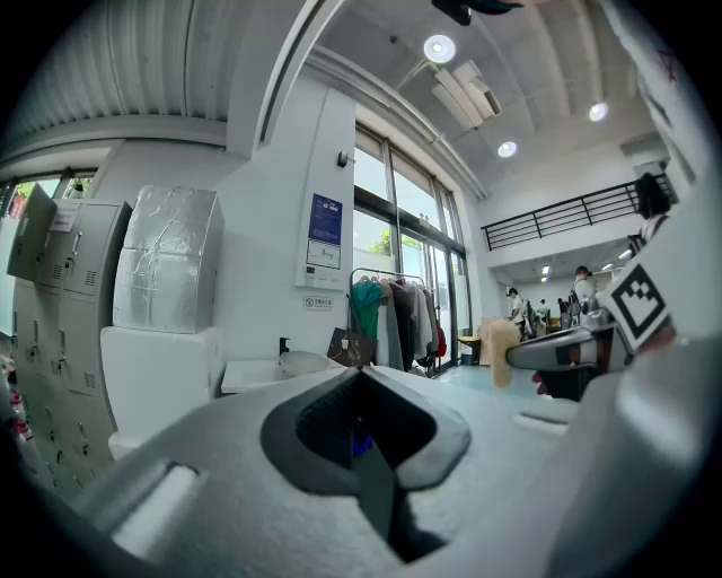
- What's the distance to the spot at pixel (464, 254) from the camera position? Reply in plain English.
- I'd estimate 3.90m.
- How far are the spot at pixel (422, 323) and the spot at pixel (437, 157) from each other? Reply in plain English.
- I get 4.15m.
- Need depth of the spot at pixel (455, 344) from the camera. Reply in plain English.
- About 3.04m.
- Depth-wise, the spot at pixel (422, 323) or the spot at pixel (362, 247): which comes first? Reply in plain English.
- The spot at pixel (422, 323) is closer.
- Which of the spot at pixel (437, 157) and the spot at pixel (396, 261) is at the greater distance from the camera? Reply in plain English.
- That would be the spot at pixel (437, 157).
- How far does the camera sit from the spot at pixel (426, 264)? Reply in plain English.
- The camera is 2.83m from the spot at pixel (426, 264).
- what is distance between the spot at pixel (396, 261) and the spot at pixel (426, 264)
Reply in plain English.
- About 0.79m, straight-line.
